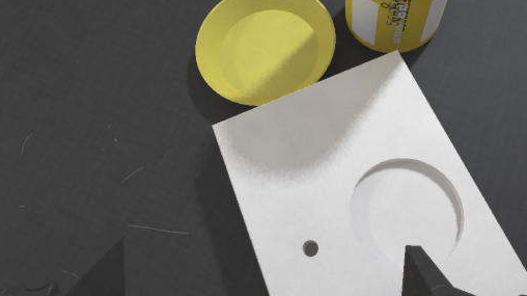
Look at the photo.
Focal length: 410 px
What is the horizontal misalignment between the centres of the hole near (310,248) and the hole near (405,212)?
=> 4.2 cm
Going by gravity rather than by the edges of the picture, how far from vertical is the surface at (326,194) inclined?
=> 90°
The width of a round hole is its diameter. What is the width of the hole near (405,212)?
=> 4.7 cm
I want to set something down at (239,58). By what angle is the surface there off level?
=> 0°
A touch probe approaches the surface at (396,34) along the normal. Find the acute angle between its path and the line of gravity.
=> 90°
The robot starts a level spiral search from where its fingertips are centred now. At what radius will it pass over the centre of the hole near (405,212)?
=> 5.8 cm
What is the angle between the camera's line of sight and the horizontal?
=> 69°
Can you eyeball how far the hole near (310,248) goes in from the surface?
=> 1.0 cm
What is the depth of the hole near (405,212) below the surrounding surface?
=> 0.5 cm
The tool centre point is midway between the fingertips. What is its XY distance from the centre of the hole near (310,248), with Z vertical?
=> 1.6 cm
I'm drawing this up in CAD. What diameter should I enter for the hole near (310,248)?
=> 0.7 cm
